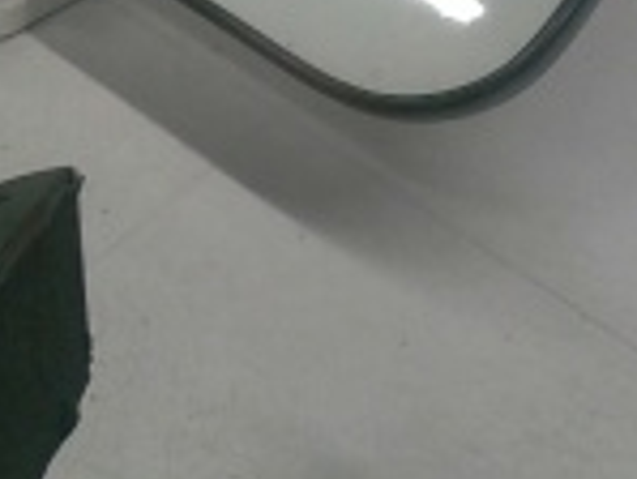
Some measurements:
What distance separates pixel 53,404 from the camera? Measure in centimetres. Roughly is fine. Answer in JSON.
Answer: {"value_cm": 9}
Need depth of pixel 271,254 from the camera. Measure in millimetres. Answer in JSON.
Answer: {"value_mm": 177}
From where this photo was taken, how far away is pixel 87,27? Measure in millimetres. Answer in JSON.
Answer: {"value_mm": 207}
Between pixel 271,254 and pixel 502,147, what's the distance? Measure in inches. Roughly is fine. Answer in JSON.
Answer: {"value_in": 2}
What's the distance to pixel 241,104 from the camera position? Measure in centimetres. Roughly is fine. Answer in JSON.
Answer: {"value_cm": 20}
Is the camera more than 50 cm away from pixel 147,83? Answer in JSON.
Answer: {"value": false}
